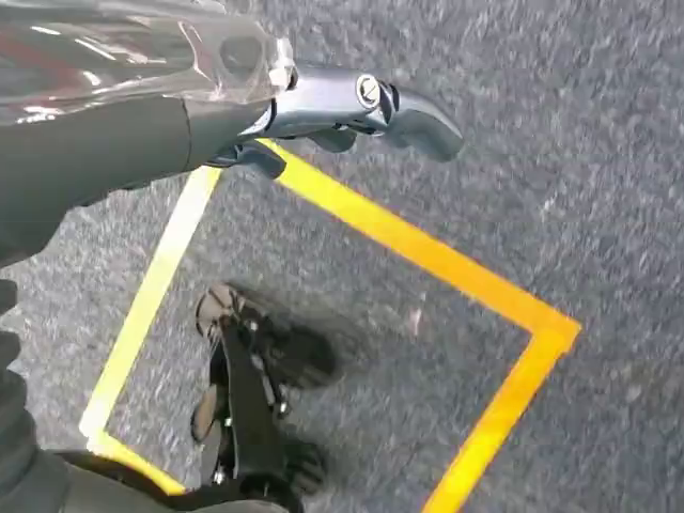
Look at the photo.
Input: Give a pixel on the grey carpet, and its distance along the optical axis in metres.
Output: (656, 160), 0.39 m
Input: Give a pixel on a yellow tape square, and its distance along the optical axis in metres.
Output: (484, 289), 0.41 m
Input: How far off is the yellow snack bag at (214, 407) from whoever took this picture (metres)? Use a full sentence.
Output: This image doesn't seem to have a yellow snack bag in it.
